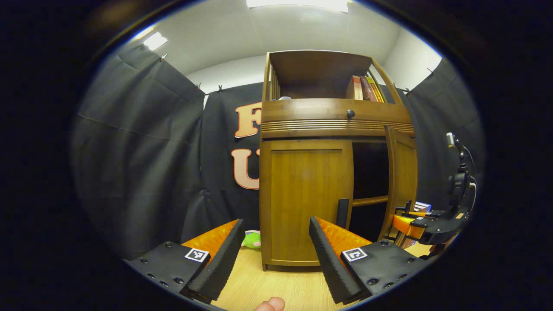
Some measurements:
From where the camera stands, is the black knob near (350, 113) or the surface at (360, 86) closer?

the black knob near (350, 113)

How far is the black handle near (341, 212) from where the picture was taken? Report lengths in inches.

12.8 in

For the green toy near (252, 239) and the brown wooden shoe cabinet near (332, 116), whose distance to the camera is larger?

the green toy

The surface at (167, 133) and the surface at (317, 150): which is further from the camera?

the surface at (167, 133)

Need depth of the surface at (239, 183) from the camera. Report lengths in inches.

37.8 in

